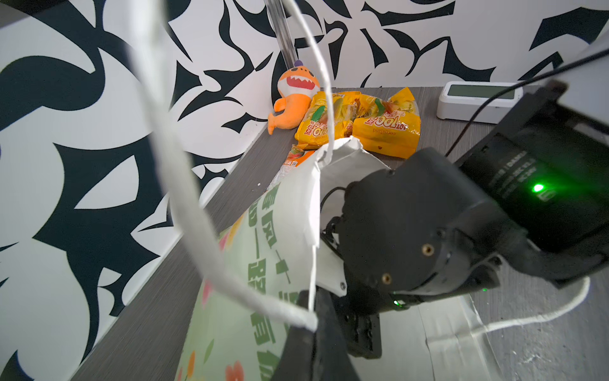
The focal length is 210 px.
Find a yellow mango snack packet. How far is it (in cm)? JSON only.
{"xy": [388, 129], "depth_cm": 41.6}
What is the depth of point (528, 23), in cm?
45.1
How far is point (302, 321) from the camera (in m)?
0.074
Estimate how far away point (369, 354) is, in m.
0.174
